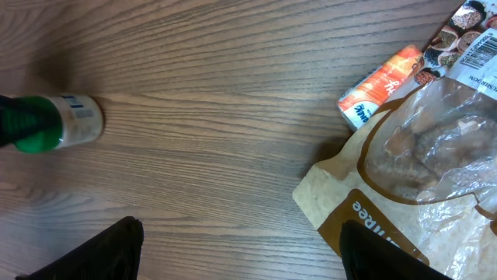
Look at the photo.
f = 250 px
Tell me whether the green lid is left or right of the orange-and-white packet in the image. left
Would the fingertips overshoot the level of the green lid were the gripper moved 40 cm forward along its axis? True or false? true
is the orange-and-white packet down or up from the green lid in the frame up
